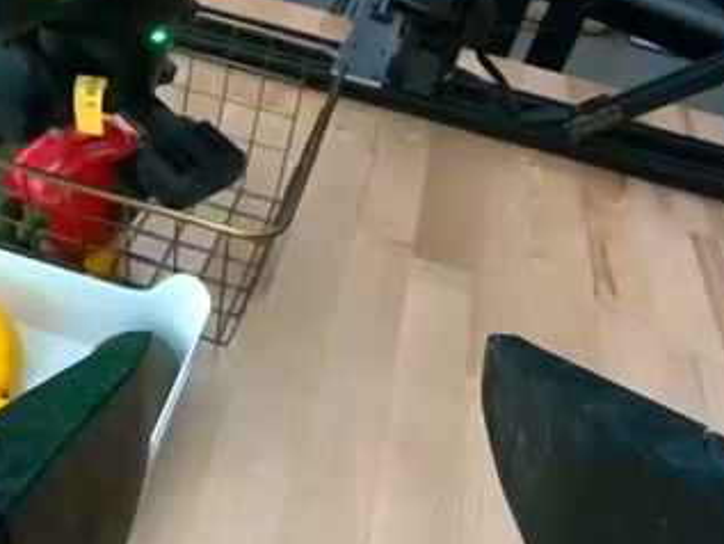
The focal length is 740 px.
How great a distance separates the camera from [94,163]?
38.3cm

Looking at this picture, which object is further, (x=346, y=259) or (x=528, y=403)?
(x=346, y=259)

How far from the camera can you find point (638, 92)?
0.692m

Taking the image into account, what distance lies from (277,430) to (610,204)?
15.84 inches

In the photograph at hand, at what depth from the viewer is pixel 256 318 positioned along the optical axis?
0.485m

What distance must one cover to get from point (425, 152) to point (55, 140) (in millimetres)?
372

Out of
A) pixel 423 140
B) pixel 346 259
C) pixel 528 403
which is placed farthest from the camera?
pixel 423 140

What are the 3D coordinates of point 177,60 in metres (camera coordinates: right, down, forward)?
(-0.179, -0.204, 0.689)

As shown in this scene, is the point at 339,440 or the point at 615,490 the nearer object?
the point at 615,490

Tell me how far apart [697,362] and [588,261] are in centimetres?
10.8

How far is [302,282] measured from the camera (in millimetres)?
520

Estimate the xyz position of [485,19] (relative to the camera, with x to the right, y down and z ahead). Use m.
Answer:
(0.107, -0.225, 0.668)

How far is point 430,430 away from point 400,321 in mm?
86

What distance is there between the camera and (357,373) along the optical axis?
18.73 inches

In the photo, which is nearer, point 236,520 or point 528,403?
point 528,403

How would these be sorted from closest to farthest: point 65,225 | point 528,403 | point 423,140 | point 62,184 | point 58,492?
point 58,492 < point 528,403 < point 62,184 < point 65,225 < point 423,140

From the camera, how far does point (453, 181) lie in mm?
656

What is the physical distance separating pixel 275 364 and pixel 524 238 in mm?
257

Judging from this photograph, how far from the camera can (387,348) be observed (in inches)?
19.57

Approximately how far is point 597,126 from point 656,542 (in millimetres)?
682

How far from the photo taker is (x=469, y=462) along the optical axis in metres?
0.451

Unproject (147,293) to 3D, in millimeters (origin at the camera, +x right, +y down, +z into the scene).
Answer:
(-118, 12, 395)

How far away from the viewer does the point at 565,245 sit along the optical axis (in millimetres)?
630
